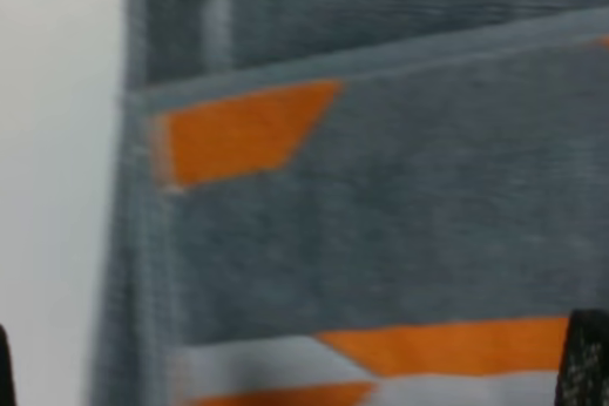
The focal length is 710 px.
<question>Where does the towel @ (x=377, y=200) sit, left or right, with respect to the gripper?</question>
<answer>Hmm, right.</answer>
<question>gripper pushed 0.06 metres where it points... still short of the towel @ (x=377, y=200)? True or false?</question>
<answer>True</answer>
